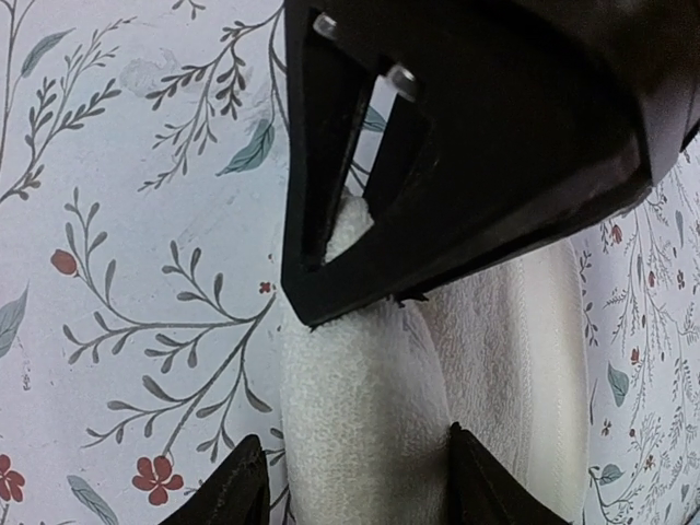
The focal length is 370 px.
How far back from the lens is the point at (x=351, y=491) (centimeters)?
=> ~7.1cm.
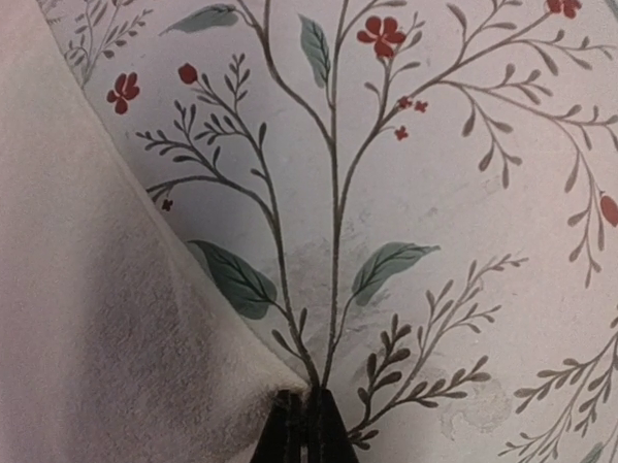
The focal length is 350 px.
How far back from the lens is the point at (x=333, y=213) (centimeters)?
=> ~9.8cm.
